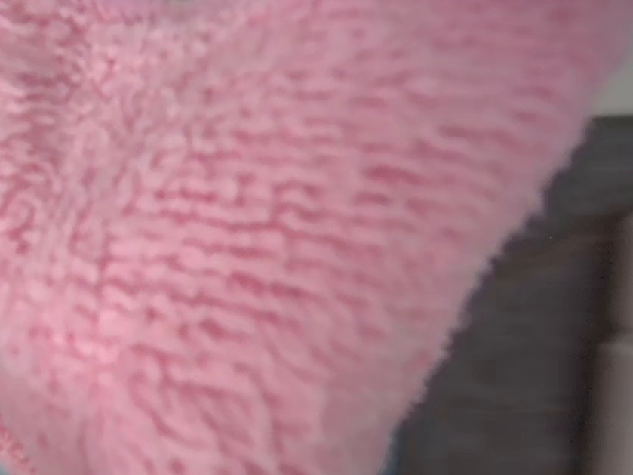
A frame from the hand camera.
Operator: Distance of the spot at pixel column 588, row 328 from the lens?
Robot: Approx. 10.7 cm
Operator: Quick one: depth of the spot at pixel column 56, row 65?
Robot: Approx. 6.5 cm
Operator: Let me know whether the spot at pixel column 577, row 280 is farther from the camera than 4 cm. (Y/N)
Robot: Y
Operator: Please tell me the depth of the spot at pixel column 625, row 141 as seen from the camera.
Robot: Approx. 10.5 cm
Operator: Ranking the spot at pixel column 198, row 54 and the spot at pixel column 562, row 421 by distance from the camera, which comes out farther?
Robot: The spot at pixel column 562, row 421
